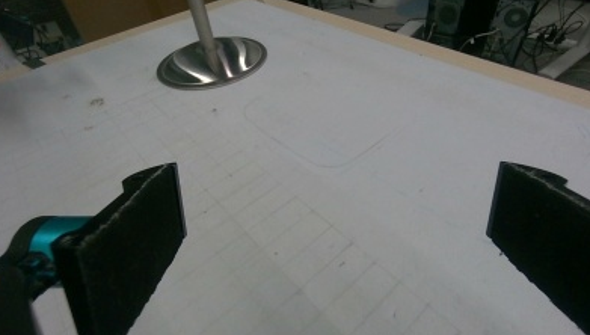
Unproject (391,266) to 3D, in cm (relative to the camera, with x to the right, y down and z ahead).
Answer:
(6.0, 6.2, 20.4)

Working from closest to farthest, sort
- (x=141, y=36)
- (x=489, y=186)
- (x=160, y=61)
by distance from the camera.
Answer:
(x=489, y=186), (x=160, y=61), (x=141, y=36)

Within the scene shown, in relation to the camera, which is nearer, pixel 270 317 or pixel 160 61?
pixel 270 317

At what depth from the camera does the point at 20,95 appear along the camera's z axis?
0.426 metres

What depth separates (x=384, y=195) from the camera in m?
0.246

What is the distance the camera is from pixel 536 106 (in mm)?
304

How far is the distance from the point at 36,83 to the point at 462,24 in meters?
1.579

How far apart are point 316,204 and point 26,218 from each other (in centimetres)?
23.4

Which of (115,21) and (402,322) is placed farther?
(115,21)

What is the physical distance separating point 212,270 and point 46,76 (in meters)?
0.433

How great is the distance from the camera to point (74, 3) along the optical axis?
152.6 cm

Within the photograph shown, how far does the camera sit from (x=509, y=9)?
1.352m

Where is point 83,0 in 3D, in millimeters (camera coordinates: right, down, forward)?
(-995, -787, 1537)

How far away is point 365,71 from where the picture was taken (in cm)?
38.3

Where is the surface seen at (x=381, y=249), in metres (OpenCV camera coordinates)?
(0.056, 0.053, 0.213)

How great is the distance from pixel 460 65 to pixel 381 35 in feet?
0.430

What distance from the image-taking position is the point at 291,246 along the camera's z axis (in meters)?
0.222

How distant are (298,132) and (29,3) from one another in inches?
99.32

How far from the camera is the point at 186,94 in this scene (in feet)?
1.267

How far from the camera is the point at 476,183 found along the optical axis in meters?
0.244

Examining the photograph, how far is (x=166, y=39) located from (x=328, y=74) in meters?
0.292

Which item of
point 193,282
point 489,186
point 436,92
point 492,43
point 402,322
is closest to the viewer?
point 402,322

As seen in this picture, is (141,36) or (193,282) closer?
(193,282)
